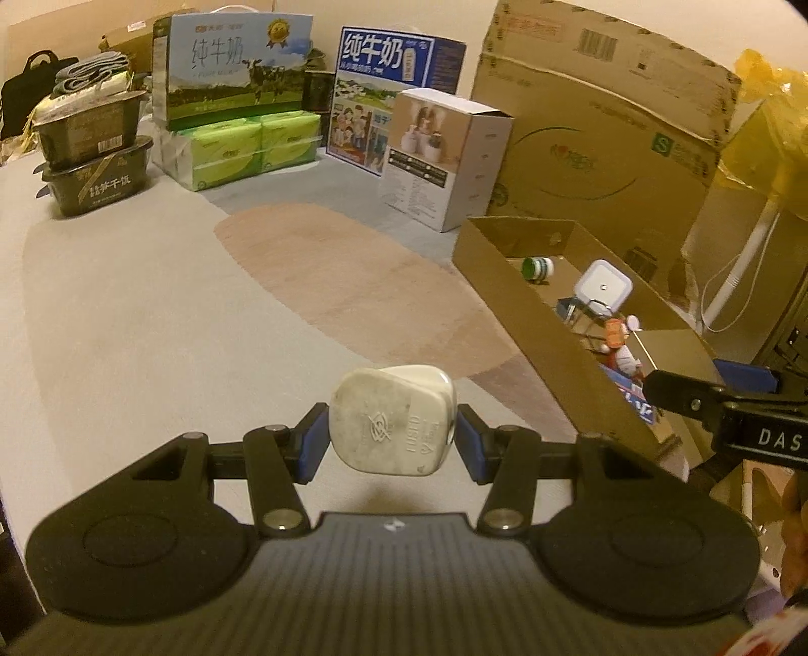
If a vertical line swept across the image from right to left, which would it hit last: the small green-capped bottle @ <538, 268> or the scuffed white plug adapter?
the scuffed white plug adapter

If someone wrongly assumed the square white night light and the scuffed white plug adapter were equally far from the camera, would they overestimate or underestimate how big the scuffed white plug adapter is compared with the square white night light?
overestimate

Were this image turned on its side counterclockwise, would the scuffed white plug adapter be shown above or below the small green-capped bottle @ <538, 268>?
below

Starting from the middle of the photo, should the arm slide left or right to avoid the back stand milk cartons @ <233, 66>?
right

